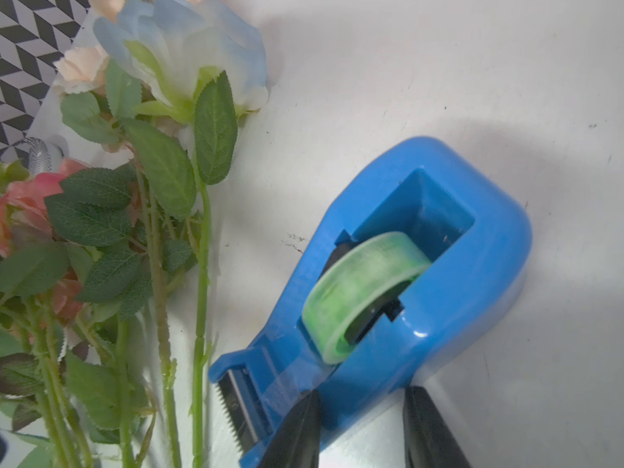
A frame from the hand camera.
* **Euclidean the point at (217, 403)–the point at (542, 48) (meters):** 0.22
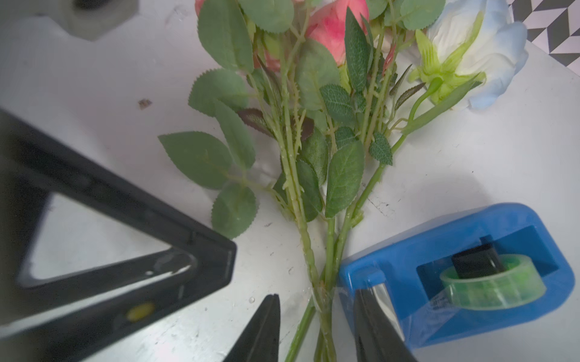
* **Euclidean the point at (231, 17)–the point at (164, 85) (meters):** 0.10
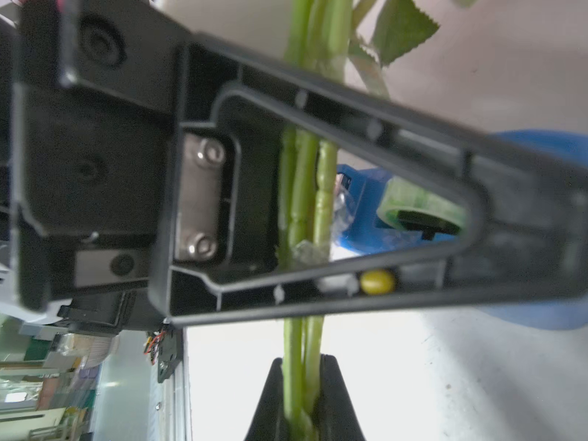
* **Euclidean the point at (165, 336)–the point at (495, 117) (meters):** 0.43
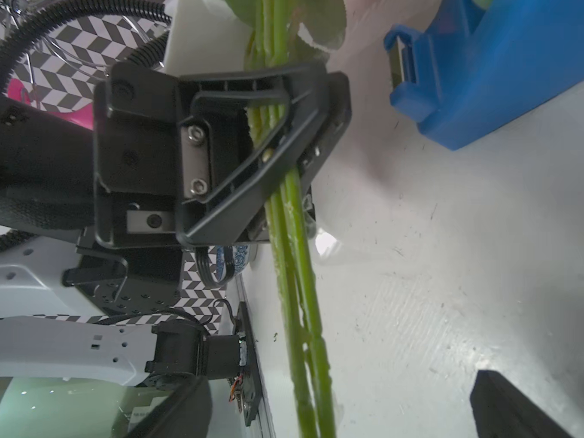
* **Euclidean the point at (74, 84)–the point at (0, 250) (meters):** 0.44
